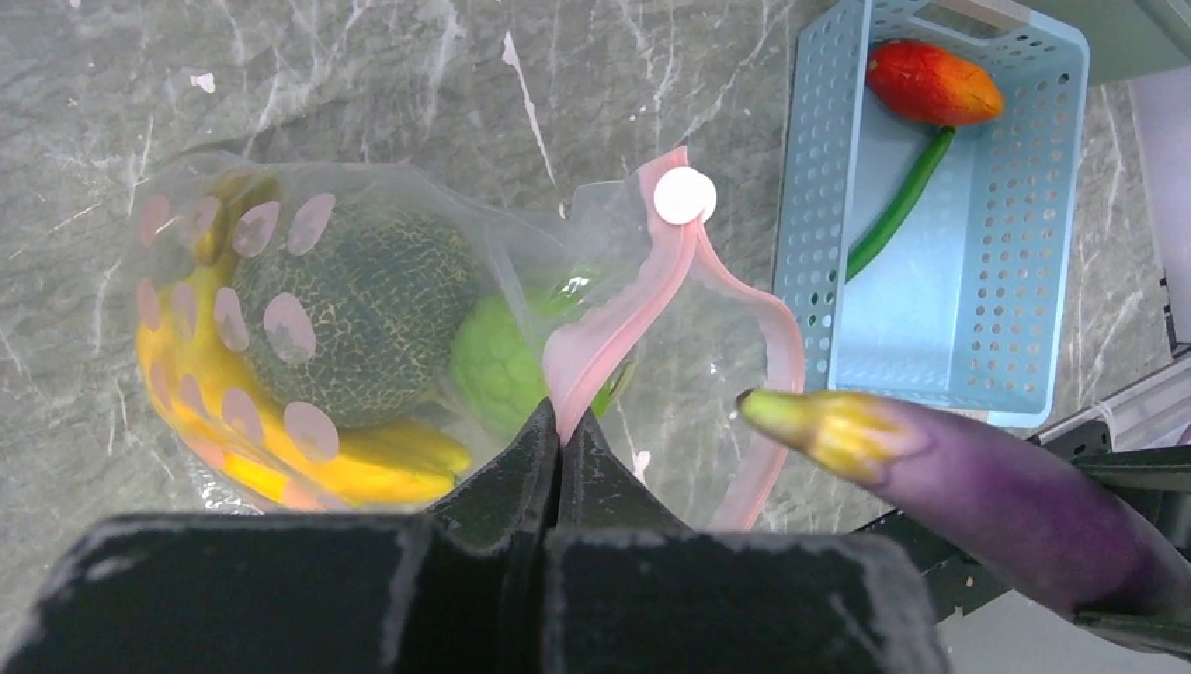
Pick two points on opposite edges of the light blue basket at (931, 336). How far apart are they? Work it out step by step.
Actual size ≈ 21.9 cm
Edges: (783, 191), (1071, 220)
Size in the image = √((1071 − 783)² + (220 − 191)²) = 289 px
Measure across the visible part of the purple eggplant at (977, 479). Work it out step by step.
Actual size ≈ 3.7 cm
Edges: (943, 536), (1007, 432)
Size in the image = √((1007 − 943)² + (536 − 432)²) = 122 px
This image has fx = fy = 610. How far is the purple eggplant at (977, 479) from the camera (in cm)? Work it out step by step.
Depth = focal length × actual size / size in the image = 610 × 3.7 / 122 = 18.5 cm
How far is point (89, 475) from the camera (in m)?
0.328
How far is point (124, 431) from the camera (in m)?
0.332
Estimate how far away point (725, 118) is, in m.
0.445
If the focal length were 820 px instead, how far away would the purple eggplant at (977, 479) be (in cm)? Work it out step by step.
Depth = focal length × actual size / size in the image = 820 × 3.7 / 122 = 24.9 cm
